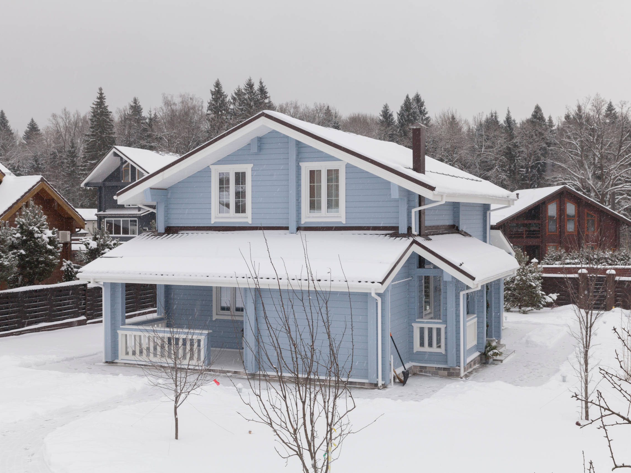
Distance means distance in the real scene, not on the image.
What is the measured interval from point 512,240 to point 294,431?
36.4 meters

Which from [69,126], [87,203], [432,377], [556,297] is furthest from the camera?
[69,126]

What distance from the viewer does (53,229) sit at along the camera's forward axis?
2015cm

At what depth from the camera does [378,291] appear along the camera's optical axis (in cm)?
1175

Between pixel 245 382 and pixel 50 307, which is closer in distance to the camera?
pixel 245 382

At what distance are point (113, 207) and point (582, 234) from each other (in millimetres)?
30924

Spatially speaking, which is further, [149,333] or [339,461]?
[149,333]

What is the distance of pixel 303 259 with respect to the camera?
42.4 ft

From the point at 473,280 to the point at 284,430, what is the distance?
18.6ft

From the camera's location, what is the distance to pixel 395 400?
11.4 metres

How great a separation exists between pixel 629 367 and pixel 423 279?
4.92m

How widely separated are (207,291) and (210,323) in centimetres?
82

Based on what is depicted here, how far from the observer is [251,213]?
14.9 m

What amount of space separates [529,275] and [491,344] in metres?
9.07

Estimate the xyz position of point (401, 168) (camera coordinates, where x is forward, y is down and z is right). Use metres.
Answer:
(13.08, -1.44, 1.81)

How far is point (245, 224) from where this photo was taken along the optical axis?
593 inches

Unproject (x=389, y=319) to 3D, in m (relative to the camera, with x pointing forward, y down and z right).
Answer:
(12.65, 1.69, 1.49)

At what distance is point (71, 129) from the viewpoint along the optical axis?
74.3 metres

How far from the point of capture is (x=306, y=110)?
2748 inches

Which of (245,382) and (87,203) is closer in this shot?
(245,382)

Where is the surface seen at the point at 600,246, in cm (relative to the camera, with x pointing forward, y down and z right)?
(3601, 58, 1644)

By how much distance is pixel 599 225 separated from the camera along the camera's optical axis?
38.5 metres

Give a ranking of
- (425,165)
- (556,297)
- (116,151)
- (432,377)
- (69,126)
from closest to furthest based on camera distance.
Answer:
(432,377) < (425,165) < (556,297) < (116,151) < (69,126)
